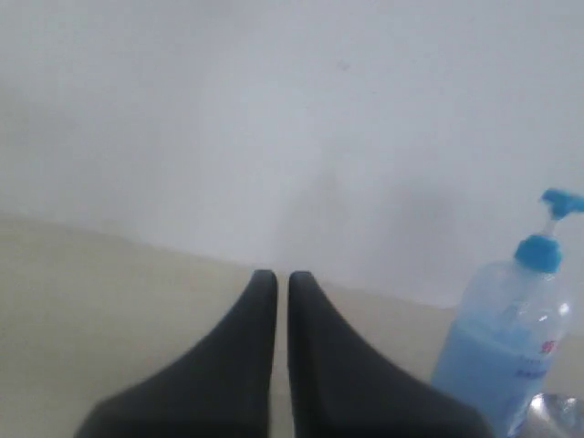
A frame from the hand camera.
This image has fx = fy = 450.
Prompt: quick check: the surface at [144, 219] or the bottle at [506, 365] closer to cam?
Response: bottle at [506, 365]

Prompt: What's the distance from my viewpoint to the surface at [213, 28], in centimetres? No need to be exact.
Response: 57

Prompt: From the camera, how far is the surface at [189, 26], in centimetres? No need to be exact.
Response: 56

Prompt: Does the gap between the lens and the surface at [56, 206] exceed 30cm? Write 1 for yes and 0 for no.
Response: 1

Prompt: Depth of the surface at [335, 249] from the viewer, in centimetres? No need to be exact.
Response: 68

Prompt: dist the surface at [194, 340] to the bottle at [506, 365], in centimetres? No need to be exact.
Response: 31

